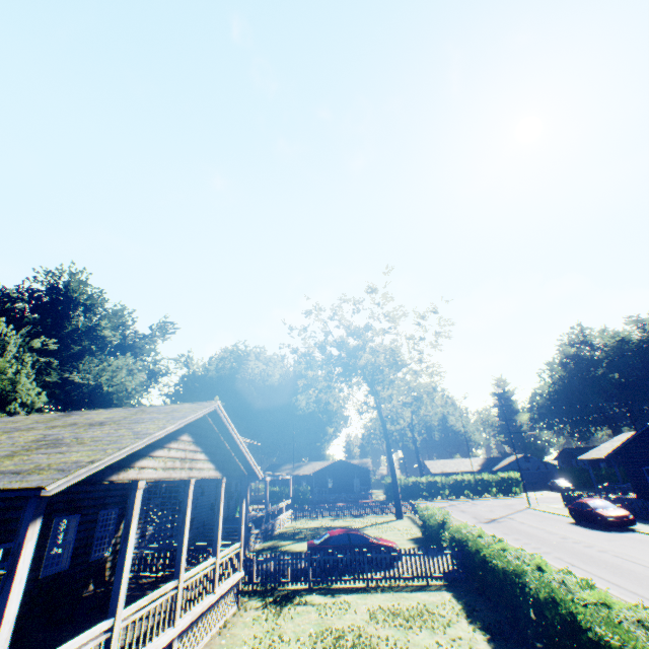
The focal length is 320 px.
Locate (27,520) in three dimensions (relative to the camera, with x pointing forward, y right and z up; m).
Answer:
(4.89, -4.47, -2.96)

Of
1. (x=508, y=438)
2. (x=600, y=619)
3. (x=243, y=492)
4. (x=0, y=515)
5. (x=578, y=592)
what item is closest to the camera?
(x=600, y=619)

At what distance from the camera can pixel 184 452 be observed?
9336 mm

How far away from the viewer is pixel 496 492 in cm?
4819

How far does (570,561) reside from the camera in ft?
51.3

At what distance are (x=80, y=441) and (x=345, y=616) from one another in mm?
10366

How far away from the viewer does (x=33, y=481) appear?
4695 millimetres

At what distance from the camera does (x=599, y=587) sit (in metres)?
12.0

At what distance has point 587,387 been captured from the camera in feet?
230

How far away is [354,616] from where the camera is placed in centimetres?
1099

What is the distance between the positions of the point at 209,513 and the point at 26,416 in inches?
789

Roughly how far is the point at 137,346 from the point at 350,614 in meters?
43.5

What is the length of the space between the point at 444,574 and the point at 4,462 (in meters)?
15.7

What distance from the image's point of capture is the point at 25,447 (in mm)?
6652

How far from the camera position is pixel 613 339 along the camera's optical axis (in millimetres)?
70562

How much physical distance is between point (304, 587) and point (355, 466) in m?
46.4

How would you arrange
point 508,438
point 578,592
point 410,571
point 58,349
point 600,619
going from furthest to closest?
1. point 508,438
2. point 58,349
3. point 410,571
4. point 578,592
5. point 600,619

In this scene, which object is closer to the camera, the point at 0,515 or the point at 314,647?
the point at 0,515

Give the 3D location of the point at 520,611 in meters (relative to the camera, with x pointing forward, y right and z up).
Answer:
(8.77, 5.30, -7.77)

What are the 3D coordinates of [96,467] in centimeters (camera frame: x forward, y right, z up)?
(554, -388, -245)

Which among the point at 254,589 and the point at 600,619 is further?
the point at 254,589

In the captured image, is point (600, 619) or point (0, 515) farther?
point (0, 515)

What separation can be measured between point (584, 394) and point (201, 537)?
3052 inches
